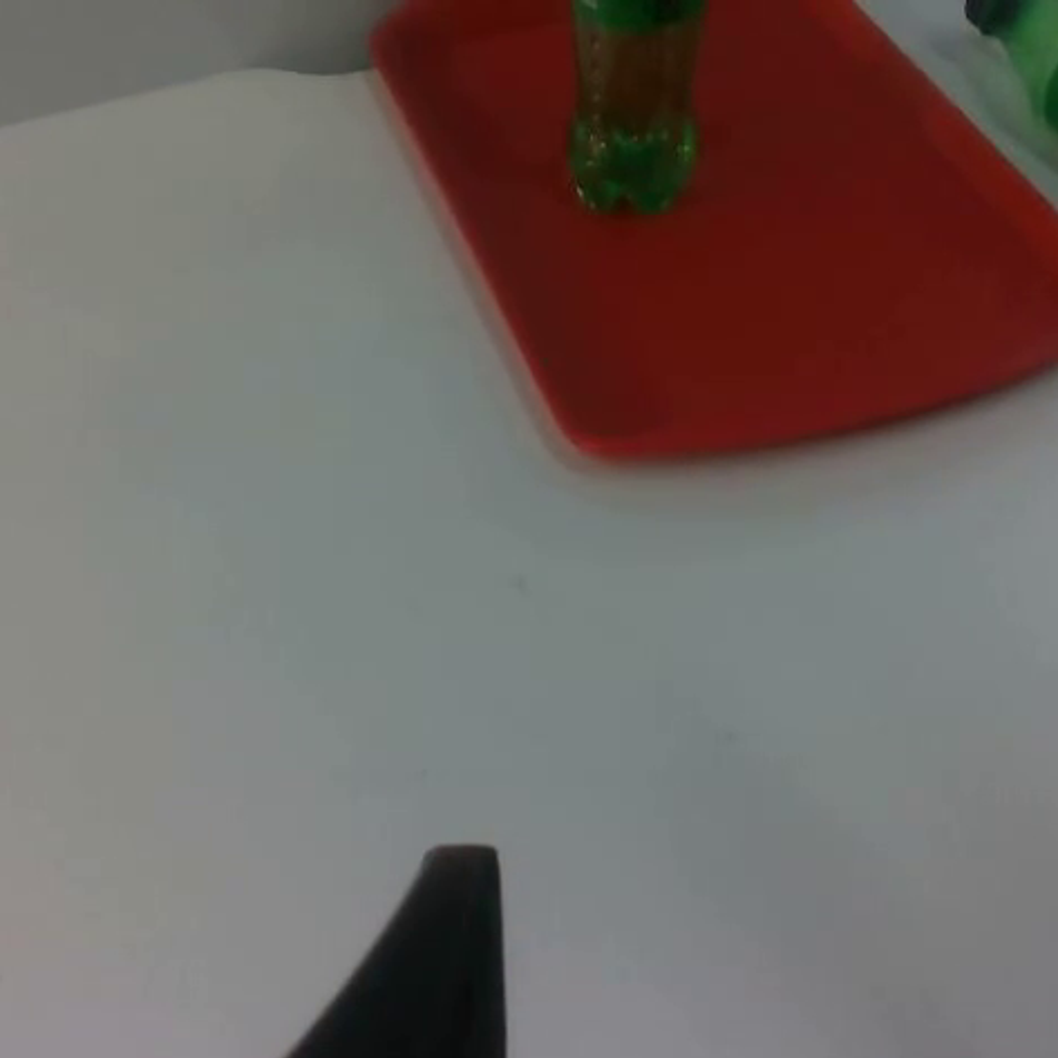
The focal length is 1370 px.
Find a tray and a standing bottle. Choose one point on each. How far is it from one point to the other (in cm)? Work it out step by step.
Tray: pixel (822, 314), depth ≈ 59.6 cm
Standing bottle: pixel (631, 112), depth ≈ 60.4 cm
Offset in the image plane ≈ 12.1 cm
Depth offset = 60.4 − 59.6 = 0.8 cm
Total distance = √(offset in the image plane² + depth offset²) = √(12.1² + 0.8²) = 12.1 cm
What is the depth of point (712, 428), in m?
0.547
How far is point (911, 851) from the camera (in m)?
0.435
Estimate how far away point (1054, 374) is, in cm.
57.7
